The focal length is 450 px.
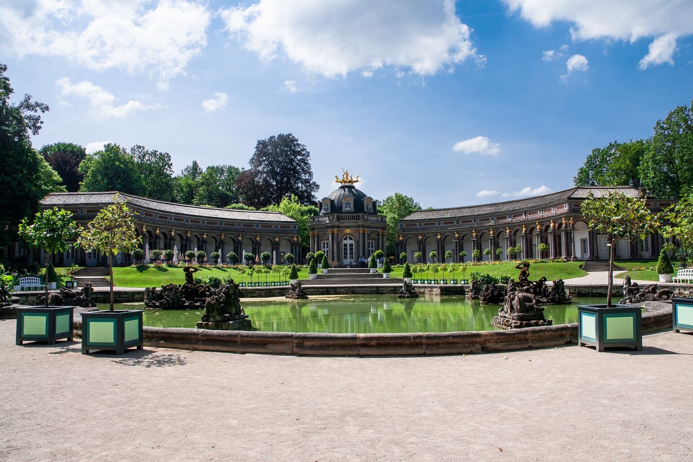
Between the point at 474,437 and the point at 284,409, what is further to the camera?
the point at 284,409

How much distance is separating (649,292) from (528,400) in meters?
14.9

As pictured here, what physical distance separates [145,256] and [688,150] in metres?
49.6

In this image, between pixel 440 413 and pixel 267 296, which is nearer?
pixel 440 413

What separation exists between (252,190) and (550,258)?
141 feet

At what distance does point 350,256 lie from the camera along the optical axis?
51.6m

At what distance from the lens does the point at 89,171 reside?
55375mm

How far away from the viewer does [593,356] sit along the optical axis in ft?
25.9

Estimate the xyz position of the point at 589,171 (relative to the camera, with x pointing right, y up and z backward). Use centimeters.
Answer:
(3161, 771, -5894)

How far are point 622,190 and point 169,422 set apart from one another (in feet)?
154

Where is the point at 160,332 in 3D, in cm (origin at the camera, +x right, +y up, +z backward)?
(-380, -208, -927)

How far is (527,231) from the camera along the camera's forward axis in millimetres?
46969

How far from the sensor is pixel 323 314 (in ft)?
55.5

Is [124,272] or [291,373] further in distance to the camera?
[124,272]

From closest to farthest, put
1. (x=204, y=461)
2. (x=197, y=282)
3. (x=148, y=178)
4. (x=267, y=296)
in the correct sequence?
(x=204, y=461) → (x=197, y=282) → (x=267, y=296) → (x=148, y=178)

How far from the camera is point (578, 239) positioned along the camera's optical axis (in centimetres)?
4256

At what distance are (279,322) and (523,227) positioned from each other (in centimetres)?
3881

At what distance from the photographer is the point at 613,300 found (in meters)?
21.0

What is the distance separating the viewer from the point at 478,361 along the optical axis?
7.76 m

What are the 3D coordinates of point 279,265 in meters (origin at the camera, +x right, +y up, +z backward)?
(-6.88, -3.52, -46.41)

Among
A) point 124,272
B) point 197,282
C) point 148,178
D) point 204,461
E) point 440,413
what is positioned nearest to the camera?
point 204,461

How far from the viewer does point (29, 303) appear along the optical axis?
18438 millimetres

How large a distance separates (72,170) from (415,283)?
53901mm
